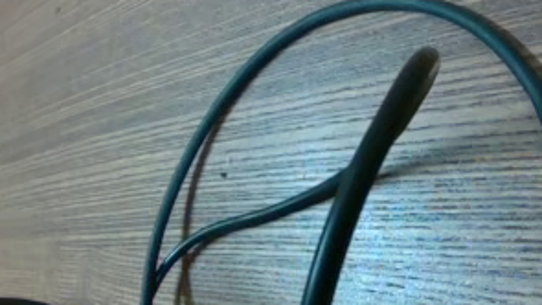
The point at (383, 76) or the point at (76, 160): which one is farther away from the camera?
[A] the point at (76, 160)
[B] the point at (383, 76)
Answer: A
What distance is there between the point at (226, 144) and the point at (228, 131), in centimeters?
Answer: 0.4 cm
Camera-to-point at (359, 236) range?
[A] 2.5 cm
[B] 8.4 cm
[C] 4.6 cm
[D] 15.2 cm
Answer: D
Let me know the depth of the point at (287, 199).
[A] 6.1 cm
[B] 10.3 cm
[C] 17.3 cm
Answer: C
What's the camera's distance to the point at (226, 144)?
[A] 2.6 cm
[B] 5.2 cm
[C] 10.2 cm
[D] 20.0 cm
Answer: D
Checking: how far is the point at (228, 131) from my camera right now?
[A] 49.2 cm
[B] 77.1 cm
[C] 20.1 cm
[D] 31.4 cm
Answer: C
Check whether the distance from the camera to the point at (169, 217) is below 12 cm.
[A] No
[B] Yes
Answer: A
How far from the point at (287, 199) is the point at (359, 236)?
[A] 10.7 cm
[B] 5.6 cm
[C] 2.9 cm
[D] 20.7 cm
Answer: C
